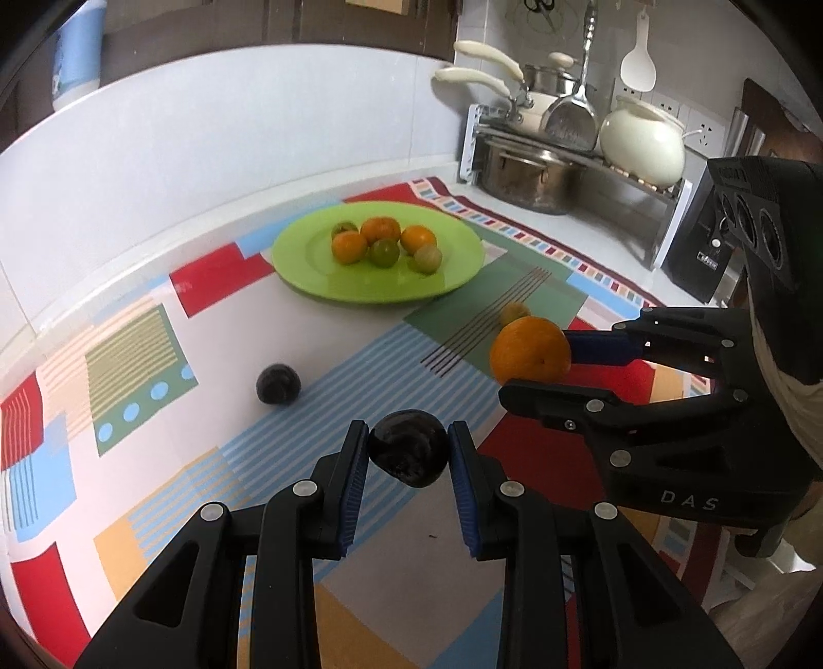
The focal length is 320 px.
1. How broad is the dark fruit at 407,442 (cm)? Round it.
To grasp the dark fruit at 407,442, the gripper must open about 3 centimetres.
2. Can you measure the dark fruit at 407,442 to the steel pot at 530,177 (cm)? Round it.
distance from the dark fruit at 407,442 to the steel pot at 530,177 is roughly 51 centimetres
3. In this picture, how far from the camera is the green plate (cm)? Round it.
The distance between the lens and the green plate is 30 centimetres.
